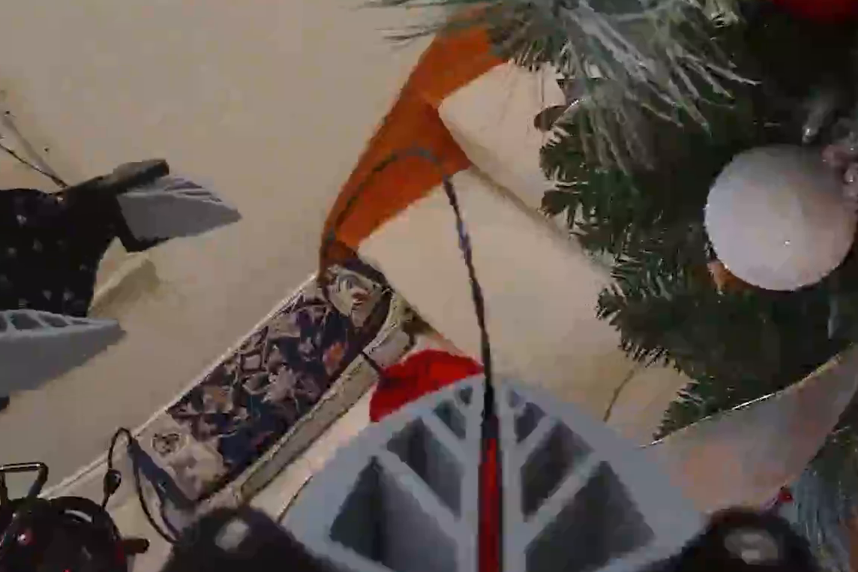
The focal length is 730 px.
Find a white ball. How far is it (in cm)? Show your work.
Pixel: (778, 216)
Edge pixels: (735, 157), (820, 278)
Size in pixels = √((820 − 735)² + (278 − 157)²) = 148 px
Real size ≈ 6.7 cm
Distance from the camera = focal length × real size / size in pixels = 730 × 6.7 / 148 = 33.0 cm
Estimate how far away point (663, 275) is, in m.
0.485
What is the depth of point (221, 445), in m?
1.496
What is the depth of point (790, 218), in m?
0.313
